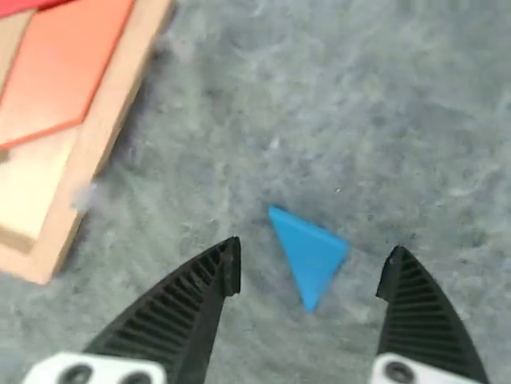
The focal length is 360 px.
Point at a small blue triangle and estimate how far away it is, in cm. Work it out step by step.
Location: (310, 254)
Edge pixels: (288, 260), (341, 239)
Apparent size = sqrt((341 - 288)^2 + (260 - 239)^2) = 57 px
Real size ≈ 2.2 cm
Distance = focal length * real size / apparent size = 360 * 2.2 / 57 = 13.9 cm
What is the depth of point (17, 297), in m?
0.141
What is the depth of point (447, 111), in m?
0.142
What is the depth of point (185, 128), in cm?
13.4
